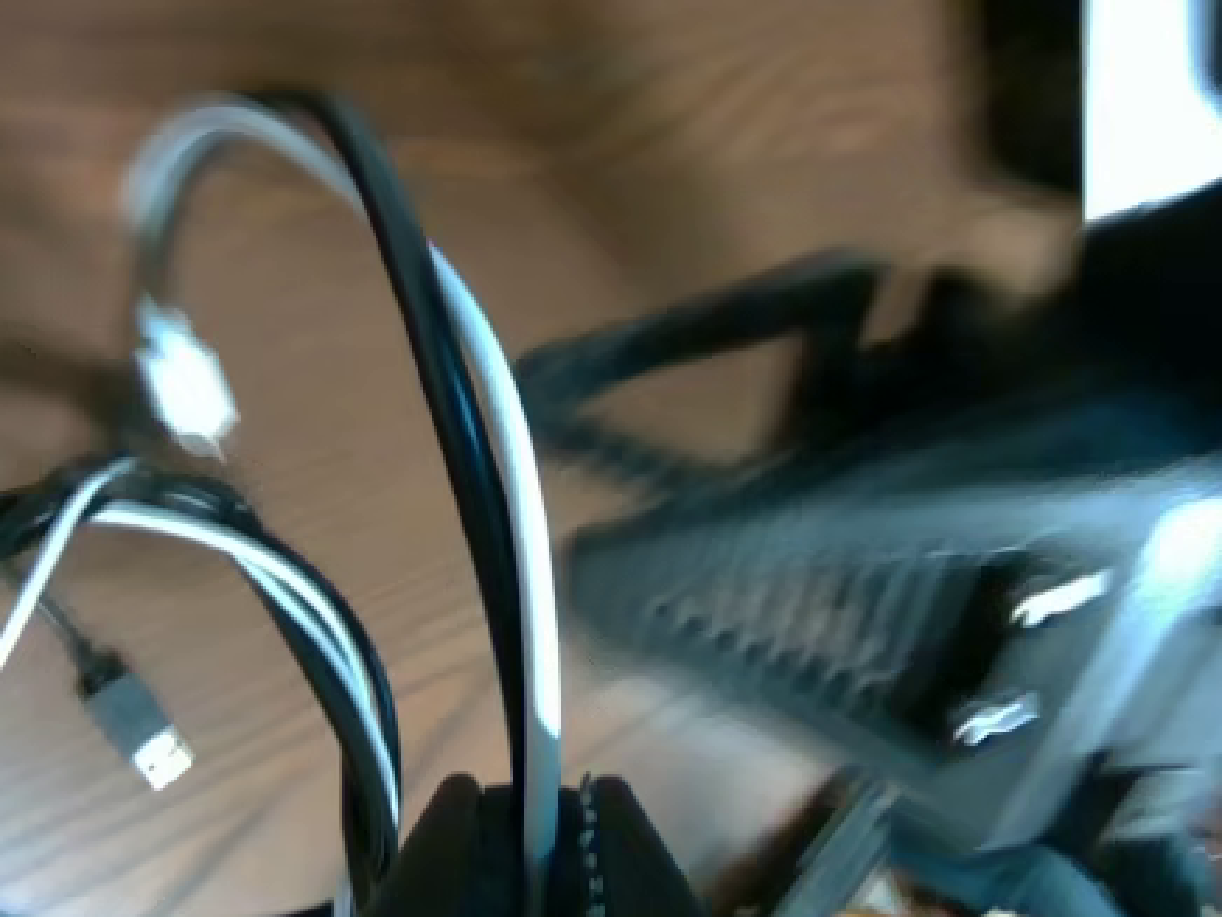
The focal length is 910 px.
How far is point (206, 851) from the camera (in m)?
0.278
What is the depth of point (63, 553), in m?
0.245
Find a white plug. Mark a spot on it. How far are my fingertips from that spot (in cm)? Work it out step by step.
Where the fingertips would meet: at (529, 828), depth ≈ 9.5 cm
White plug: at (180, 365), depth ≈ 26.8 cm
Ahead = object depth - fingertip depth = 26.8 - 9.5 = 17.3 cm
Right of the fingertips ≈ -10.5 cm
Down from the fingertips ≈ -7.5 cm
Distance = sqrt(ahead^2 + right^2 + down^2) = sqrt(17.3^2 + (-10.5)^2 + (-7.5)^2) = 21.6 cm
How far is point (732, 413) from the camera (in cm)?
49.4
